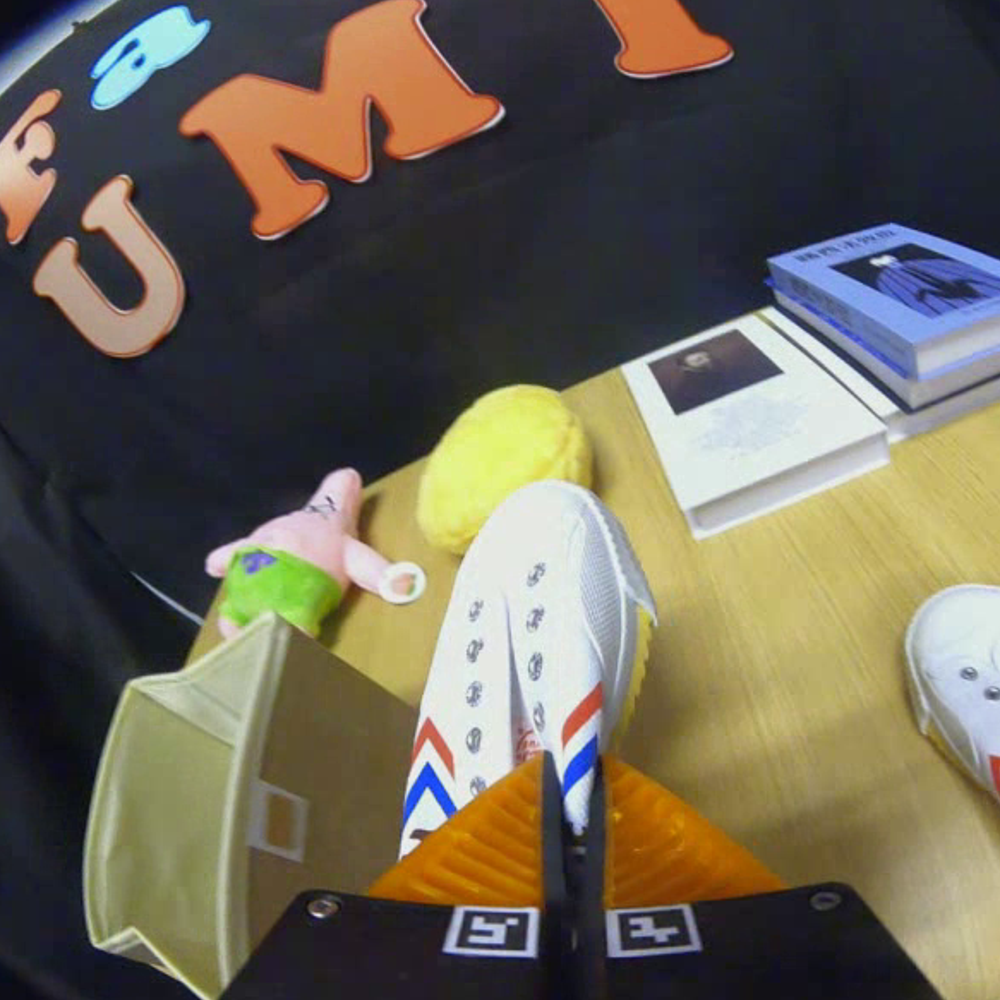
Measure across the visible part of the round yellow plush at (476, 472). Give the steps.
Actual span: about 15.9 cm
Endpoints: (417, 504), (578, 420)
Apparent span = sqrt((578 - 417)^2 + (504 - 420)^2) = 182 px
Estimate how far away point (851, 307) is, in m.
0.379
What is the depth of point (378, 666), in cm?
47.0
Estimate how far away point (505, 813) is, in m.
0.107
